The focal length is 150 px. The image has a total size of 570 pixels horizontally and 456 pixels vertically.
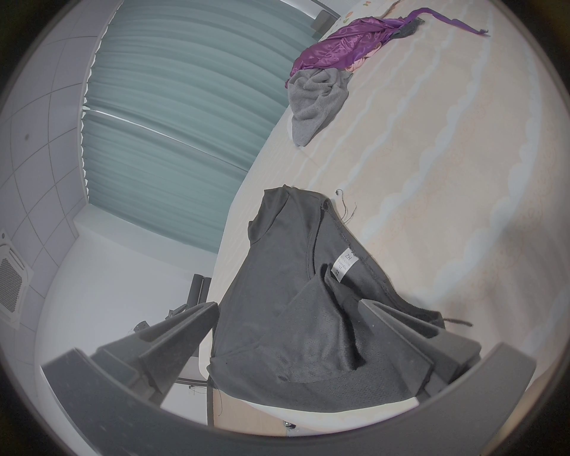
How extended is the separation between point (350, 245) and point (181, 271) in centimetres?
265.5

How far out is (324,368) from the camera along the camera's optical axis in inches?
4.08

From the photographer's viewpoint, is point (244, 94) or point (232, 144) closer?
point (244, 94)

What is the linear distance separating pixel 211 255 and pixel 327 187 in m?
2.83

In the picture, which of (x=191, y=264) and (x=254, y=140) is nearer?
(x=254, y=140)

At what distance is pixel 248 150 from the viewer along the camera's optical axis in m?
1.51

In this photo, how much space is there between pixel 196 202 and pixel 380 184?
2201mm

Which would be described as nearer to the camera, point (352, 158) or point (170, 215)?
point (352, 158)

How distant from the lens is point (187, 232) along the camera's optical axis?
225.0 centimetres

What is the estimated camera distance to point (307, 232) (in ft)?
0.69

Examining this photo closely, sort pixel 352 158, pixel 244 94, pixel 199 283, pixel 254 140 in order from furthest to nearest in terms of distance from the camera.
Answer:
pixel 199 283, pixel 254 140, pixel 244 94, pixel 352 158

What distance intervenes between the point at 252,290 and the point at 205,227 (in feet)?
7.38

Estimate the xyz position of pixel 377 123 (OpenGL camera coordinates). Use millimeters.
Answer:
(125, 141, -163)

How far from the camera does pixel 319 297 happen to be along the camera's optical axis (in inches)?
5.62

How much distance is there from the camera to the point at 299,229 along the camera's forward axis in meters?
0.24

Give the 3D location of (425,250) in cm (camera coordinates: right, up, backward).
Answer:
(10.2, -1.6, -8.7)

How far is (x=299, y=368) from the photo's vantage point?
122mm

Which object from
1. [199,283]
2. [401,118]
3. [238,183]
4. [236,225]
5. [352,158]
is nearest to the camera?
[401,118]

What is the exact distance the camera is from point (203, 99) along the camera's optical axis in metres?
1.08

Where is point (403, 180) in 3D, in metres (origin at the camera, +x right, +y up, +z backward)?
(0.110, 0.045, -0.119)

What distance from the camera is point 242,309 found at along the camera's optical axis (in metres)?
0.31

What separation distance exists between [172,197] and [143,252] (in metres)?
0.99

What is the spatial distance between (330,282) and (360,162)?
14.8 cm
